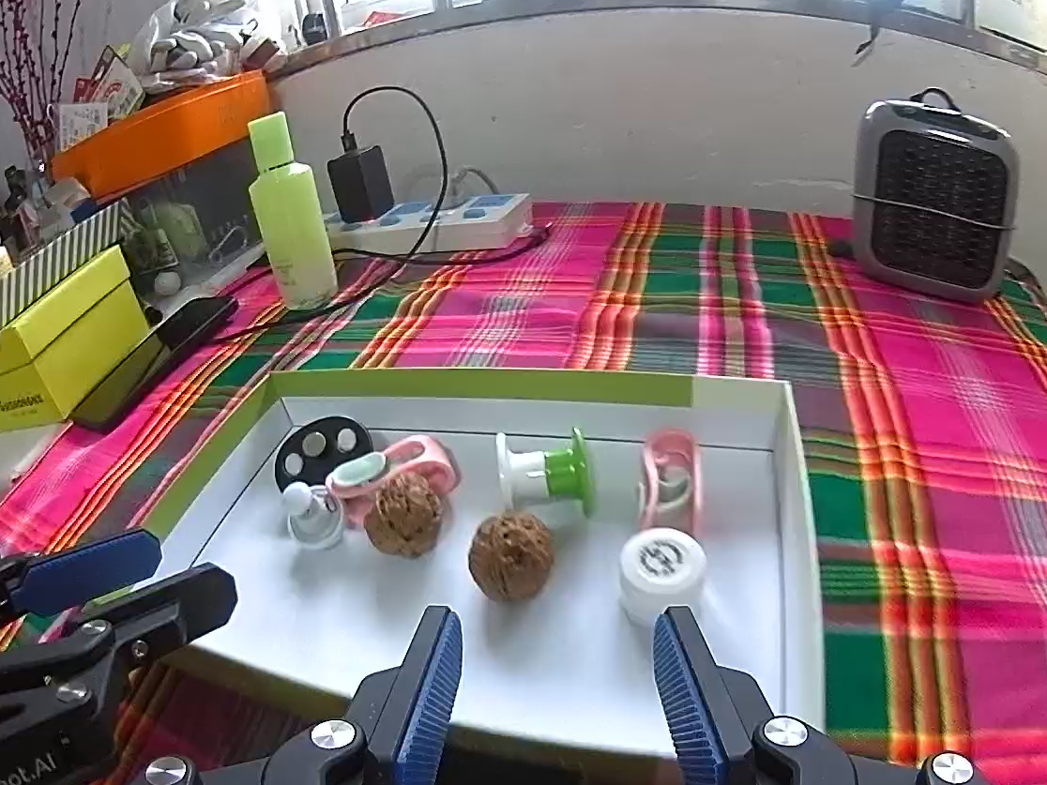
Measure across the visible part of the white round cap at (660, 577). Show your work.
Real span ≈ 2.6 cm
Edge pixels: (619, 577), (705, 577)
Apparent span = 705 − 619 = 86 px
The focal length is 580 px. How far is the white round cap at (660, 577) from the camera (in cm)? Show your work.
Depth = focal length × real span ÷ apparent span = 580 × 2.6 ÷ 86 = 17.5 cm
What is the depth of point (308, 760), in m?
0.070
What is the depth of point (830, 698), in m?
0.151
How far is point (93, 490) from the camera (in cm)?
27.2
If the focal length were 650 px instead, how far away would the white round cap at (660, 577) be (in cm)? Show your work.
Depth = focal length × real span ÷ apparent span = 650 × 2.6 ÷ 86 = 19.7 cm
